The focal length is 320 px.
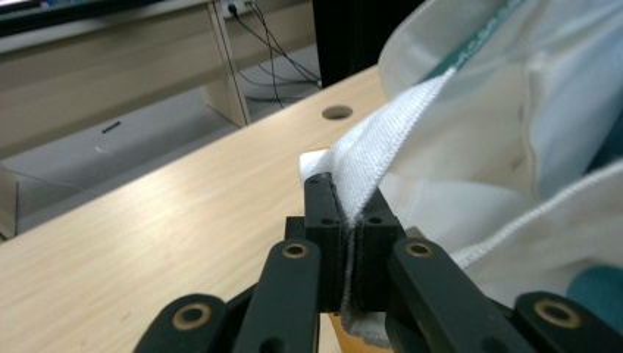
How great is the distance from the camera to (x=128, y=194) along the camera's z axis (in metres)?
0.41

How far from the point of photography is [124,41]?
116.7cm

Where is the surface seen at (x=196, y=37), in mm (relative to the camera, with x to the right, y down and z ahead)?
(-489, -589, 1343)

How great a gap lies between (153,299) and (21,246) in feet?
0.67

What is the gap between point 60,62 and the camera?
1.07 metres

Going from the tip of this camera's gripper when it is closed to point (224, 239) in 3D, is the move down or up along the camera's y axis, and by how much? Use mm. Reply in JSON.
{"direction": "down", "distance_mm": 57}

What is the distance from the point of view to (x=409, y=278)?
0.204 ft

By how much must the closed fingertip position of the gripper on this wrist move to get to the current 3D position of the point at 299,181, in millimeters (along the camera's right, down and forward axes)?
(-25, -2, 276)

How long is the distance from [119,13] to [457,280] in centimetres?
138.2

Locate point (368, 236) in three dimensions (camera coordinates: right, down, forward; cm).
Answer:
(1.4, 1.5, 7.8)

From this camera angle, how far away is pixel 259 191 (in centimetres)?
38.2

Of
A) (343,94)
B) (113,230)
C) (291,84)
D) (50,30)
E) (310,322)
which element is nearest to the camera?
(310,322)

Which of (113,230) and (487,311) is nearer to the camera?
(487,311)

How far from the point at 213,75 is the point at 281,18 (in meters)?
0.48

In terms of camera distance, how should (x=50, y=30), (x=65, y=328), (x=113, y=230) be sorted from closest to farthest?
1. (x=65, y=328)
2. (x=113, y=230)
3. (x=50, y=30)

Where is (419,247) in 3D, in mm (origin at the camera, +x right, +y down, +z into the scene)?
(24, 16, 72)

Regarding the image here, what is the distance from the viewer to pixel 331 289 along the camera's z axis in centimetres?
8.1

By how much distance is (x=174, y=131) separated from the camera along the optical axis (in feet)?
6.33

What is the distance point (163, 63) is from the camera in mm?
1292

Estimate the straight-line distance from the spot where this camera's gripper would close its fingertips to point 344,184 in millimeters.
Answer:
19

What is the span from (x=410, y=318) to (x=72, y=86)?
1.41 meters

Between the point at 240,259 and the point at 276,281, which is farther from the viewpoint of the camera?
the point at 240,259

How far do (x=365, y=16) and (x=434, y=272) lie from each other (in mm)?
1481

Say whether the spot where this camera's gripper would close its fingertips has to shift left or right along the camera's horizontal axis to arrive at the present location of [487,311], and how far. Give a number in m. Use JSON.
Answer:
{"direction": "right", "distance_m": 0.020}

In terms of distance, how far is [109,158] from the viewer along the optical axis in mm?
1764

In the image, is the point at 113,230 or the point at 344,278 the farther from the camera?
the point at 113,230

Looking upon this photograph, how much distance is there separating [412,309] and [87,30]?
4.482ft
